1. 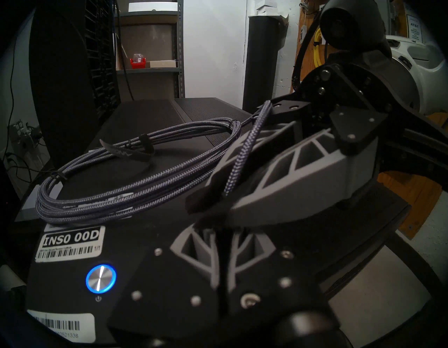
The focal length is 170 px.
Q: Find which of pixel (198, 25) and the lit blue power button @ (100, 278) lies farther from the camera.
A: pixel (198, 25)
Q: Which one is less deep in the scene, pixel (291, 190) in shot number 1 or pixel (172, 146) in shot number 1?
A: pixel (291, 190) in shot number 1
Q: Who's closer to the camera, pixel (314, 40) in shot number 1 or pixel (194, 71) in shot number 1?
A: pixel (314, 40) in shot number 1
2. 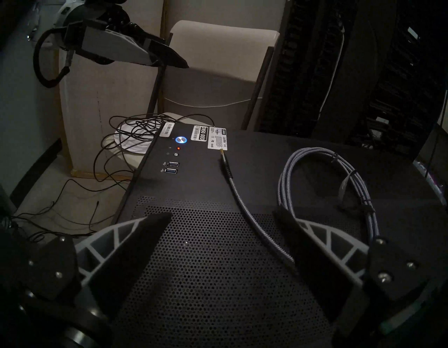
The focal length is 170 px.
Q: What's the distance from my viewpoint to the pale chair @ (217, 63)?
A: 27.3 in
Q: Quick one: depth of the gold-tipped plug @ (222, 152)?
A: 9.7 in
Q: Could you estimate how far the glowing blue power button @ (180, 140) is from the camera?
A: 10.5 in
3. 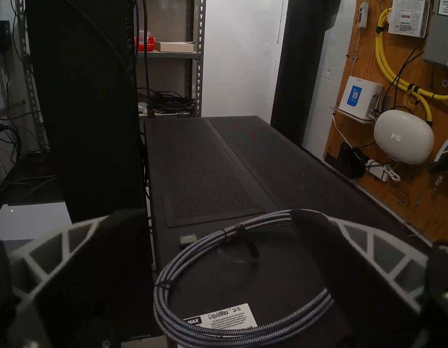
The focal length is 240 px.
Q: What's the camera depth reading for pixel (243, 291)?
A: 9.4 in
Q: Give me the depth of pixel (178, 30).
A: 56.4 in
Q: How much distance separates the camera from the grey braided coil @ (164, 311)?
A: 8.2 in
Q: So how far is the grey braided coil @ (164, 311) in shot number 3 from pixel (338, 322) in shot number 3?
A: 6.3 in
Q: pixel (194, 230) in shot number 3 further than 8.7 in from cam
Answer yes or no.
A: yes
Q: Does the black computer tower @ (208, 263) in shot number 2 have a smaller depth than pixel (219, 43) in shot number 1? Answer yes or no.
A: yes
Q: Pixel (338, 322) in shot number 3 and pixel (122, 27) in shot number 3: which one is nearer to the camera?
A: pixel (338, 322) in shot number 3
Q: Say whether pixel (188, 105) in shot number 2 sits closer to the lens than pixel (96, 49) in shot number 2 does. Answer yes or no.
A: no
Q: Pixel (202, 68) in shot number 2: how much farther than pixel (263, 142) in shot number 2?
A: 16.8 in
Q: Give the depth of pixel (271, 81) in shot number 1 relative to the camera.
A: 59.4 in
